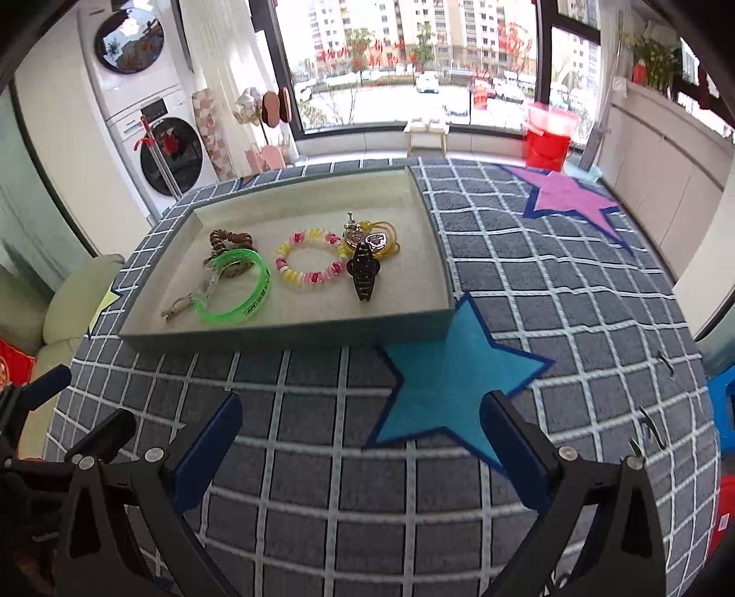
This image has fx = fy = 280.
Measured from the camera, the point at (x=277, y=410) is 17 centimetres away.
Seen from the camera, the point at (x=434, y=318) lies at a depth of 17 centimetres.
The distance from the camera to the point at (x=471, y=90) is 131 centimetres.
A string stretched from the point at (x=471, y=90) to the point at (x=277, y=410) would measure 205 centimetres.
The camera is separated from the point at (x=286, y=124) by 156 centimetres.
